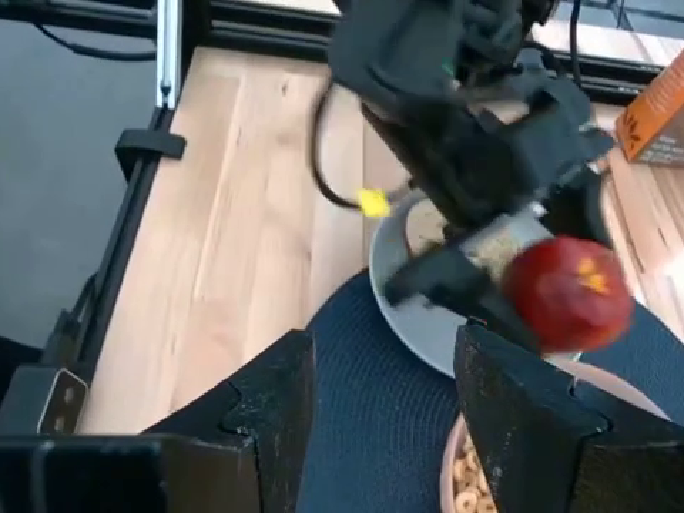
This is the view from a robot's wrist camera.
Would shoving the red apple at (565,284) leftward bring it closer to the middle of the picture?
yes
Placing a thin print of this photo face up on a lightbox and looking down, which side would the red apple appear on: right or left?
right
